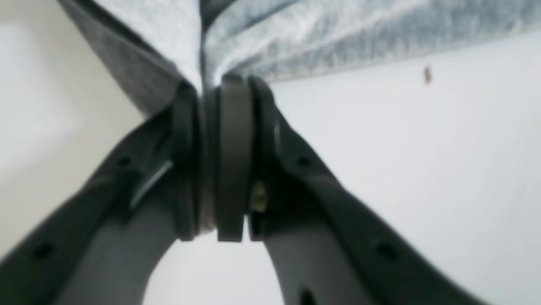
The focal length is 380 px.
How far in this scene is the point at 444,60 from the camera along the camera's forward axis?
0.359ft

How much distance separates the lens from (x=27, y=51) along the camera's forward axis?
0.336 ft

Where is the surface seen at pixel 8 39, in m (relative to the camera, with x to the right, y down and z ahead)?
(-0.078, -0.033, 0.102)

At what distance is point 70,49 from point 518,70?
0.409 ft

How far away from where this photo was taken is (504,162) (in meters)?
0.115

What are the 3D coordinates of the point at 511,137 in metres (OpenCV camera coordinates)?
(0.065, -0.005, 0.114)

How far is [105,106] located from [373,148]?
0.078 meters

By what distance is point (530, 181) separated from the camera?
0.117 m

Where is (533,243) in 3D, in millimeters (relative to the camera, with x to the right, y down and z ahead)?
(73, 25, 119)

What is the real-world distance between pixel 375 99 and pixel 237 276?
65mm

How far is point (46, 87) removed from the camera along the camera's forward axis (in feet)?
0.343

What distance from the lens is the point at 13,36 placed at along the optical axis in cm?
10.2

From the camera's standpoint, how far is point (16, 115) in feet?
0.347

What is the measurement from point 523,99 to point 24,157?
14.4cm

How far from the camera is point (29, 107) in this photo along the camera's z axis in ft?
0.346

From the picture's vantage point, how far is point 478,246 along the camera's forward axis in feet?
0.389

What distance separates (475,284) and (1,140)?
14.6 cm

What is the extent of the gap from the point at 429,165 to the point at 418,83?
23 millimetres
